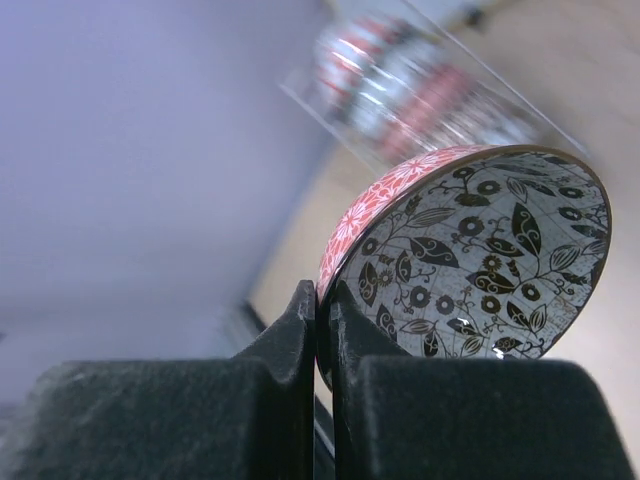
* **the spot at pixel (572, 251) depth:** 16.9 centimeters
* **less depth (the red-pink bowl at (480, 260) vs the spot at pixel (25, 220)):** the red-pink bowl at (480, 260)
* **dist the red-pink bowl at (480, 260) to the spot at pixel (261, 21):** 57.8 centimeters
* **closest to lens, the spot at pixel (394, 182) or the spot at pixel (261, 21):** the spot at pixel (394, 182)
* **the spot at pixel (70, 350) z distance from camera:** 67.8 centimeters
